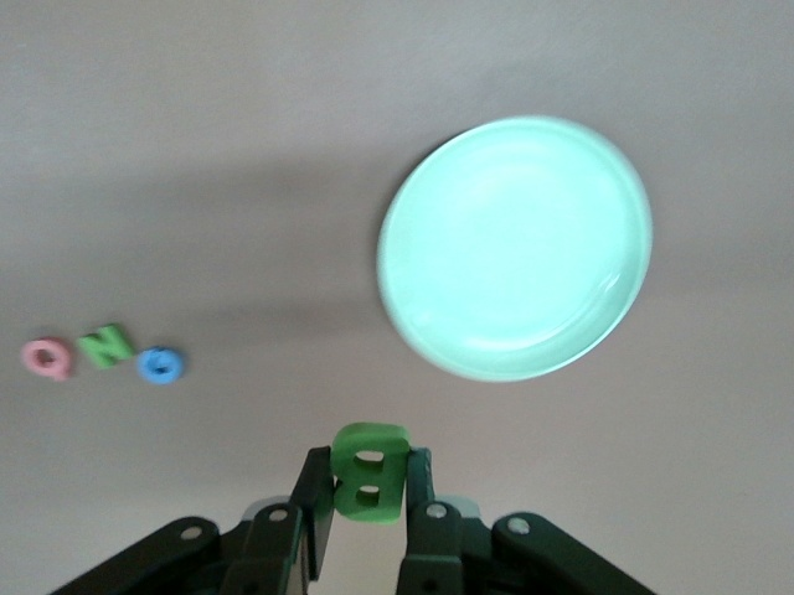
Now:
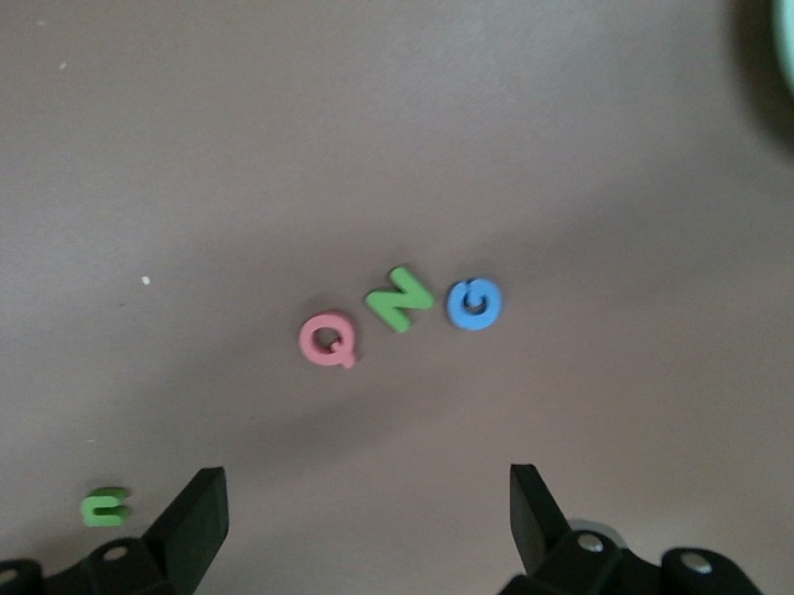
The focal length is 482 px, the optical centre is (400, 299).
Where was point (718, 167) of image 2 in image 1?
[355, 329]
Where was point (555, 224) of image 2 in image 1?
[230, 330]
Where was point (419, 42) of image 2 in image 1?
[149, 183]
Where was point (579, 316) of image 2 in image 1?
[240, 395]
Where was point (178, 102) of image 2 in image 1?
out of view
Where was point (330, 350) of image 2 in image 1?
[44, 365]
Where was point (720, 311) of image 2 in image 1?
[344, 422]
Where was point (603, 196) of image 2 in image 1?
[268, 322]
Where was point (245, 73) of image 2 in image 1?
[14, 162]
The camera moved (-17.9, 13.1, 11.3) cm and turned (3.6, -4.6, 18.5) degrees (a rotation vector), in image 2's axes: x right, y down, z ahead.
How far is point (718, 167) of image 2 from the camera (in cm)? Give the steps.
In image 1: (355, 329)
Lens distortion: small
Corrected for the turn = (355, 329) rotated by (-3.6, 4.6, -18.5) degrees = (410, 366)
Shift in x = 410 - 718 = -308 px
Pixels from centre = 410 - 400 = 10 px
Depth = (focal length * move right - pixels from centre * move ahead) / shift = (482 * (-17.9) - 10 * 11.3) / (-308) = (-8627.8 - 113) / (-308) = -8740.8 / (-308) = 28.4 cm
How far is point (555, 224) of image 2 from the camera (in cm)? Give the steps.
In image 1: (230, 330)
Lens distortion: small
Corrected for the turn = (230, 330) rotated by (-3.6, 4.6, -18.5) degrees = (293, 405)
Shift in x = 293 - 555 = -262 px
Pixels from centre = 293 - 400 = -107 px
Depth = (focal length * move right - pixels from centre * move ahead) / shift = (482 * (-17.9) - (-107) * 11.3) / (-262) = (-8627.8 - (-1209.1)) / (-262) = -7418.7 / (-262) = 28.3 cm
